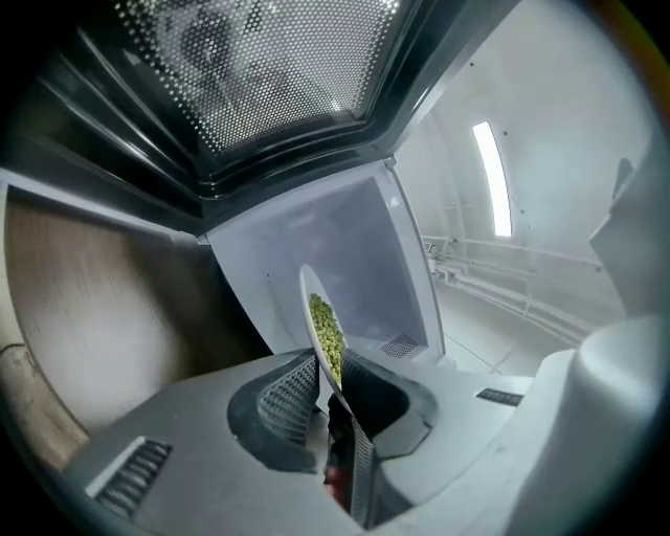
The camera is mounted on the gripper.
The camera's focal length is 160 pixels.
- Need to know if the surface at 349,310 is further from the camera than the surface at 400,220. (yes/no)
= yes
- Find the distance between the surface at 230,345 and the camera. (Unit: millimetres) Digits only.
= 136
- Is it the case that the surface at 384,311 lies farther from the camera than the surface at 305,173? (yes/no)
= yes
